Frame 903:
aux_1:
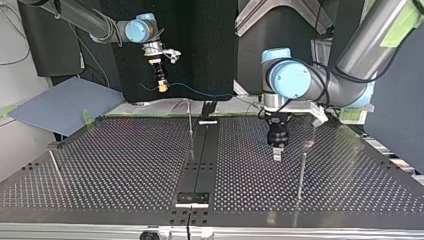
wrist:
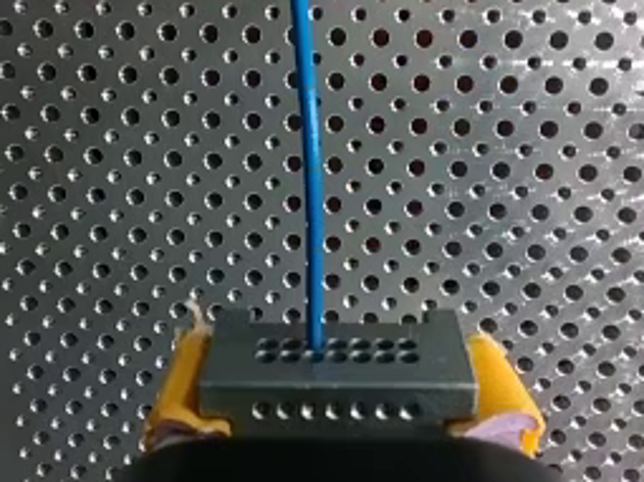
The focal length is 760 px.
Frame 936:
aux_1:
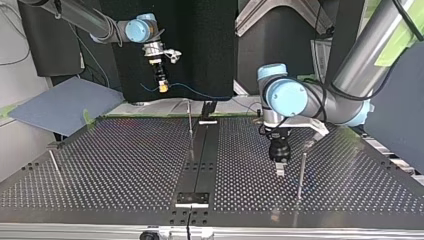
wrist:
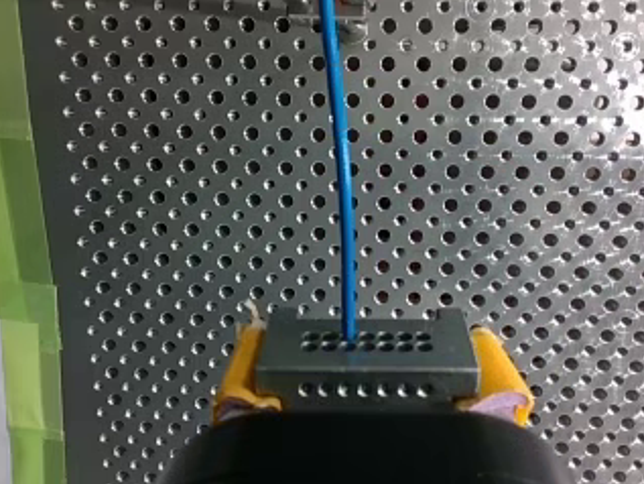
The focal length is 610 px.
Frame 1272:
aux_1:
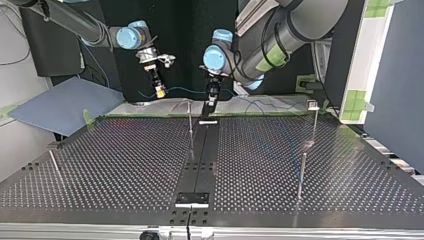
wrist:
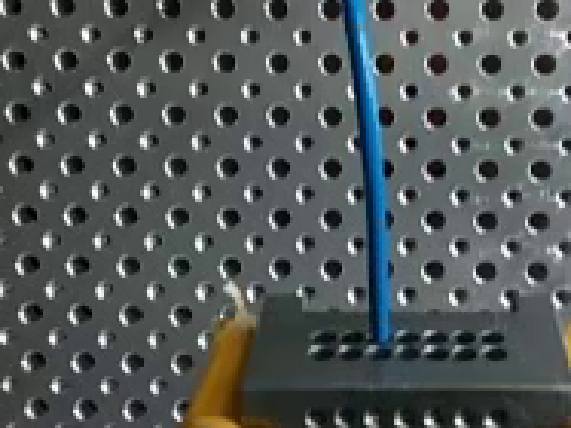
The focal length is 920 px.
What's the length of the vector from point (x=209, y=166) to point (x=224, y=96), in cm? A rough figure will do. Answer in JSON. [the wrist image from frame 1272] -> {"result_cm": 3}
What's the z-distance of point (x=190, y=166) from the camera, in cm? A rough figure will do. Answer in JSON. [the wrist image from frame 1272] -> {"result_cm": 36}
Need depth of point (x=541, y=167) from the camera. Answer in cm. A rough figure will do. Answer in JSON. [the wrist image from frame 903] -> {"result_cm": 37}
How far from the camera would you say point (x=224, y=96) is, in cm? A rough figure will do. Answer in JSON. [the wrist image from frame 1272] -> {"result_cm": 35}
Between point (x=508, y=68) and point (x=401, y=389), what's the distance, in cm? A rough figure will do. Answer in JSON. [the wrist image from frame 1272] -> {"result_cm": 25}
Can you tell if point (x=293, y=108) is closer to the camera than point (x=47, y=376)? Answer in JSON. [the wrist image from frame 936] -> {"result": true}
